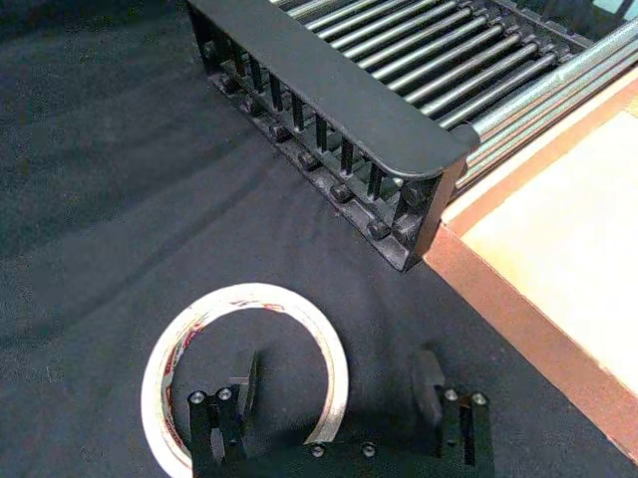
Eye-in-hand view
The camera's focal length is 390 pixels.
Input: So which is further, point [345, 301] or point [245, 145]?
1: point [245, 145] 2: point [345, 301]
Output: 1
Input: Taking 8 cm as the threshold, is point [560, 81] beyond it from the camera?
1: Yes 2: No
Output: 1
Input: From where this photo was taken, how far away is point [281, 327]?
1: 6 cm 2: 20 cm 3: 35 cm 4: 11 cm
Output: 2
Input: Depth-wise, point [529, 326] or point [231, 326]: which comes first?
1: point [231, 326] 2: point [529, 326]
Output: 2
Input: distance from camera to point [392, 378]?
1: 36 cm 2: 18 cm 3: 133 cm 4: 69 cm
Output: 2
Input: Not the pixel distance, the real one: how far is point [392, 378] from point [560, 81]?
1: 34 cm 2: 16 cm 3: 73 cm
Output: 2
